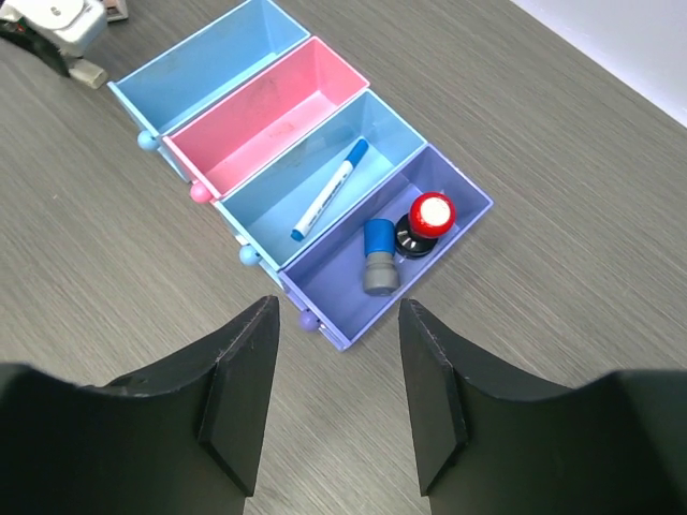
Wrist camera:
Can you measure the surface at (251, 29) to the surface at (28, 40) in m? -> It's about 0.193 metres.
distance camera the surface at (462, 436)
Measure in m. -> It's about 0.071 metres away.
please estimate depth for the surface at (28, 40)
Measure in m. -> It's about 0.362 metres away.
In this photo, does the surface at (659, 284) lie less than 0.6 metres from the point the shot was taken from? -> Yep
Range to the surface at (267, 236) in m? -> About 0.392 metres.
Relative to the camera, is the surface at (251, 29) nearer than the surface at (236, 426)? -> Nope
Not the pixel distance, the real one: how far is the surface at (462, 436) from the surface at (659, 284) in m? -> I'd say 0.431 metres.
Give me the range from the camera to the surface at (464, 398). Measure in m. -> Looks like 0.070 metres.
